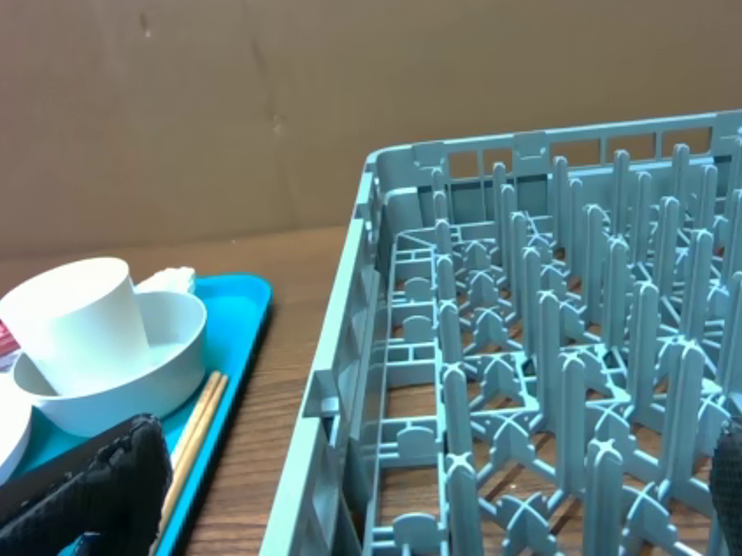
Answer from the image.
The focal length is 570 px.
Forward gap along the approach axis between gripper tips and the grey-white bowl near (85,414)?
192 mm
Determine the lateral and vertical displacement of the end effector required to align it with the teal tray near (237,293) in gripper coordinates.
179 mm left / 183 mm down
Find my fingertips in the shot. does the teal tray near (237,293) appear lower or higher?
higher
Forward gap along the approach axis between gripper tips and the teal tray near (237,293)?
365 mm
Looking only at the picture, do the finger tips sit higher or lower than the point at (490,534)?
higher
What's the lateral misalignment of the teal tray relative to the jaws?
179 mm left
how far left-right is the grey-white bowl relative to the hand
214 mm left
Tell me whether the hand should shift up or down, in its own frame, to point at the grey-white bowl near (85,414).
down
